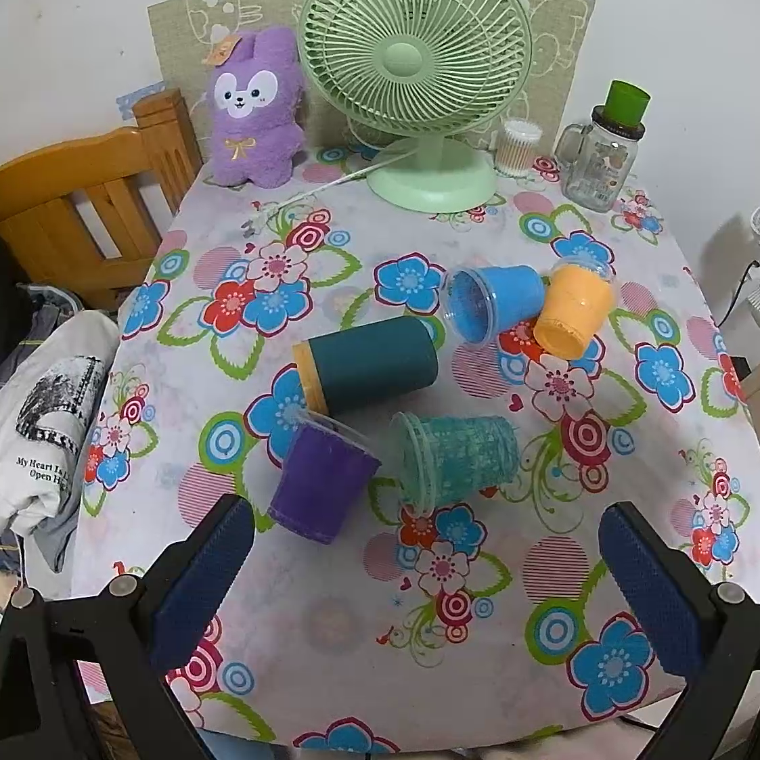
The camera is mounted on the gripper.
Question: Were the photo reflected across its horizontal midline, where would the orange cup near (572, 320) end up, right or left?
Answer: right

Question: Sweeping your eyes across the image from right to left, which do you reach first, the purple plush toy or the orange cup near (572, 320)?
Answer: the orange cup

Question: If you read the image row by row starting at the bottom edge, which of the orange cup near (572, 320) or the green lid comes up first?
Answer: the orange cup

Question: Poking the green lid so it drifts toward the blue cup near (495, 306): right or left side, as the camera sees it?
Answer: right

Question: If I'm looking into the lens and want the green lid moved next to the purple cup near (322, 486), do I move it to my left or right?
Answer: right

